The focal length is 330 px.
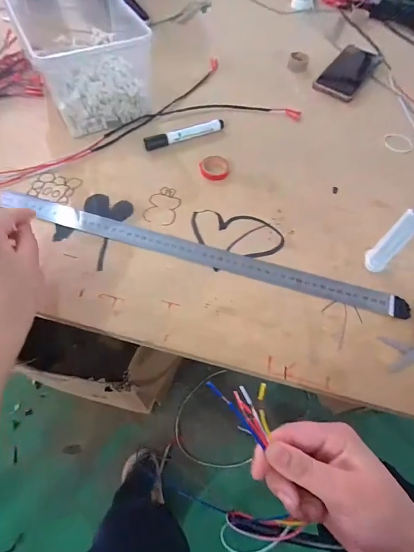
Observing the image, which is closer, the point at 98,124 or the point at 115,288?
the point at 115,288

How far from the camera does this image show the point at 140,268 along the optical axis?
0.392 meters

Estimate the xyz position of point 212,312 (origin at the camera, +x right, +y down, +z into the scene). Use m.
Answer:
(0.007, 0.041, 0.370)

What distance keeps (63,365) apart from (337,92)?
843 millimetres

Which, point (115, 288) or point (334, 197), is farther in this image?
point (334, 197)

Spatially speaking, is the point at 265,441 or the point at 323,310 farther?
the point at 323,310

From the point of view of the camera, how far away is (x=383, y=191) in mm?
473

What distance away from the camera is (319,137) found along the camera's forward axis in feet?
1.744

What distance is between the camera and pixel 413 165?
0.514 meters

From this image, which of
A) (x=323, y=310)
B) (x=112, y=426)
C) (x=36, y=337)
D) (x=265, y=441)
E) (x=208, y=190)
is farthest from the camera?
(x=112, y=426)

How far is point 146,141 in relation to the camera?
1.580 ft

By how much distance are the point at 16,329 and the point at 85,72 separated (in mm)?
385

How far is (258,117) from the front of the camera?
1.759 feet

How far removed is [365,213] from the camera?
0.451m

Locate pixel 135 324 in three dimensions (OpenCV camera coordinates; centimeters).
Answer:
(-7.8, 5.2, 35.4)

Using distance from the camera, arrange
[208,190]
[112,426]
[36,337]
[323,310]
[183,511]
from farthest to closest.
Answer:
[112,426]
[183,511]
[36,337]
[208,190]
[323,310]

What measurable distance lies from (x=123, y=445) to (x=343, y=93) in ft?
3.332

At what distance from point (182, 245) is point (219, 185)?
0.115 m

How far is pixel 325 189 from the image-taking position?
18.63 inches

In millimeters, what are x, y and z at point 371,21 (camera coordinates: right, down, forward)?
(356, -550, 707)

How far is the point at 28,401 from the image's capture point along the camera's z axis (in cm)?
97.0

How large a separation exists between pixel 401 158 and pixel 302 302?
322mm
